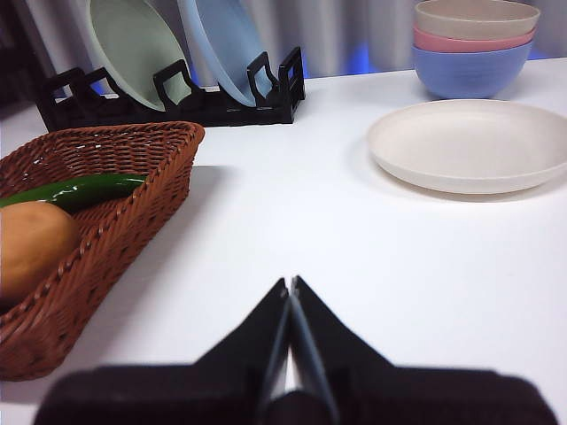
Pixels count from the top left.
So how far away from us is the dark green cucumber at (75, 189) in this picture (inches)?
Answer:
Estimated at 14.9 in.
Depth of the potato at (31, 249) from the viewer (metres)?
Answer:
About 0.263 m.
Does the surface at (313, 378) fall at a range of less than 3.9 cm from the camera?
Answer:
No.
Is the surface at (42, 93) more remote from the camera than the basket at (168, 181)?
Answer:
Yes.
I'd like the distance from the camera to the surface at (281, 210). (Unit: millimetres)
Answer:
Estimated at 384 mm.
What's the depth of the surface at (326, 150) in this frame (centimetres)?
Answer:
Looks like 48.7 cm.
